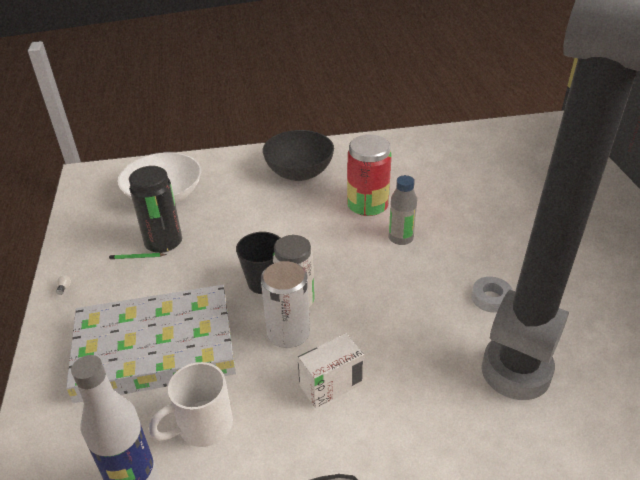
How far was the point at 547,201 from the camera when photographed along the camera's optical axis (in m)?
0.70

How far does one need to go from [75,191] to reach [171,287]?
1.216ft

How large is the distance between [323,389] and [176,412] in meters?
0.19

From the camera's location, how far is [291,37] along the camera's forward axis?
357.3 centimetres

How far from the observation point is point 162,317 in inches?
37.30

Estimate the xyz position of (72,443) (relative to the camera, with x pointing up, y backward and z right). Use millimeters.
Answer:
(-267, -828, -325)

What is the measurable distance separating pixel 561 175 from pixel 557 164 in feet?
0.04

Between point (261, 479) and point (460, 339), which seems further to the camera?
point (460, 339)

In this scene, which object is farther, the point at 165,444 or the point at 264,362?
the point at 264,362

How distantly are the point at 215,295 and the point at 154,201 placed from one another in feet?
0.64

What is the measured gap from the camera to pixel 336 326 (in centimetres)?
97.4

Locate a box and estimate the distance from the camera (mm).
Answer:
(153, 338), 916 mm

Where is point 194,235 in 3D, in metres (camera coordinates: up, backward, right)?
(0.008, -1.151, -0.229)

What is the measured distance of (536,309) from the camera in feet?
2.56

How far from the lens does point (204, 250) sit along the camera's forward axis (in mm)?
1118

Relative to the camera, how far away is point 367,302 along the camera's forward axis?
1.01 m

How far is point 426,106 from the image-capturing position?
292.7 cm
